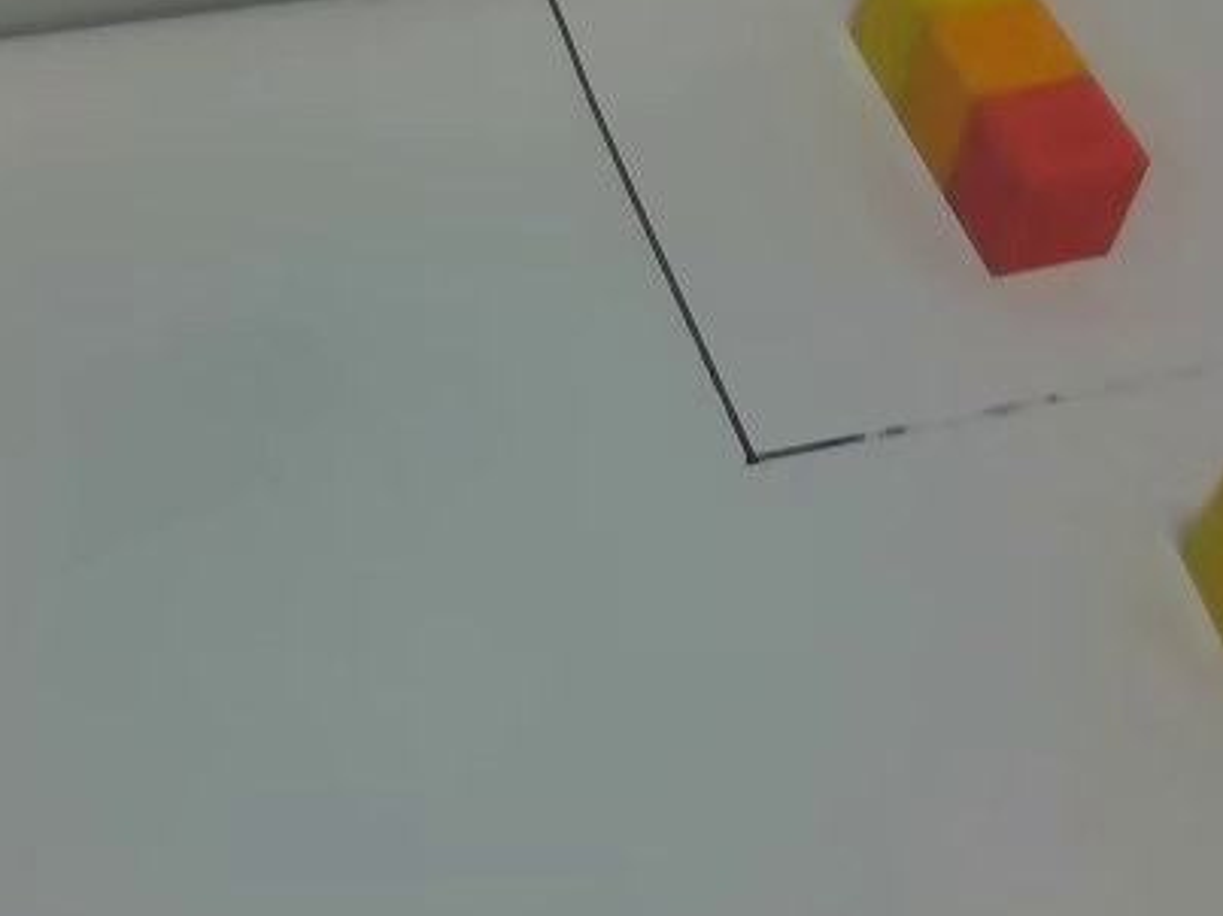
required jaw opening for the red cube at (1048, 171)	6.0 cm.
